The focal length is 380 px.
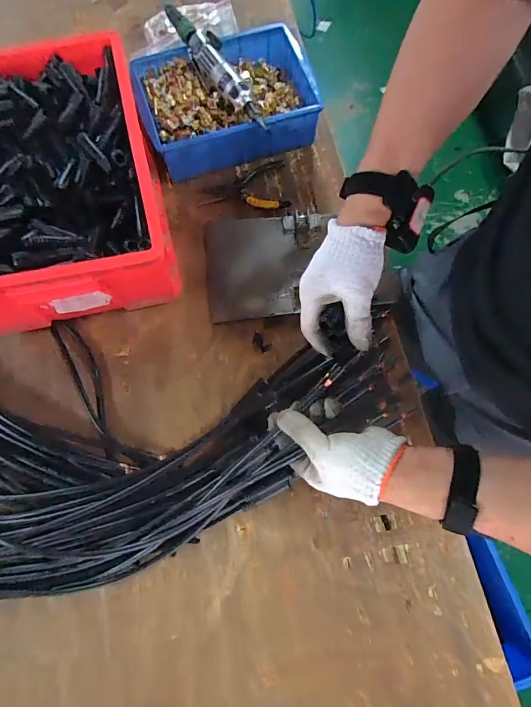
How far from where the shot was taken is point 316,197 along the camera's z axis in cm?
68.4

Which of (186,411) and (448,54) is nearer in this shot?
(448,54)

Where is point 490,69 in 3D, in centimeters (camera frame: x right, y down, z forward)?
(21.7, -27.0, 36.4)

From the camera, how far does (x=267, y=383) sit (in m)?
0.57

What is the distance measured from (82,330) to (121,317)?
0.215 ft

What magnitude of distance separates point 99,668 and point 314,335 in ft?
1.78

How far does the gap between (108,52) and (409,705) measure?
1.00m

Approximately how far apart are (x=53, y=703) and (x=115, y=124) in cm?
84.4

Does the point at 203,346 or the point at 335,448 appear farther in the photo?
the point at 203,346

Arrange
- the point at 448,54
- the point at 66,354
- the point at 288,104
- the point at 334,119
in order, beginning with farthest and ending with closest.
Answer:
the point at 334,119 → the point at 288,104 → the point at 66,354 → the point at 448,54

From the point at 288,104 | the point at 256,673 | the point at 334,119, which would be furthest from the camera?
the point at 334,119

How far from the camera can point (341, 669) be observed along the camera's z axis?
0.48 metres

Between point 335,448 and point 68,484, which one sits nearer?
point 335,448

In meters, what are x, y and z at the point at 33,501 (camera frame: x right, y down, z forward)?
(-0.320, 0.208, 0.525)

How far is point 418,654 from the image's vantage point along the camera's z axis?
1.568ft

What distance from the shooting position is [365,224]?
38.2cm

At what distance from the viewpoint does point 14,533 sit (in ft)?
1.67

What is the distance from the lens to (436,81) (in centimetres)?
38.1

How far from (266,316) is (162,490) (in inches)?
11.79

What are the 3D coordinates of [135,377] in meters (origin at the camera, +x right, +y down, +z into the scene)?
(-0.200, 0.040, 0.591)

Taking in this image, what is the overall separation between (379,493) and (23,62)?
788mm

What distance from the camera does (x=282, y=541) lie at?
0.52m

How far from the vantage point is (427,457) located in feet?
1.18
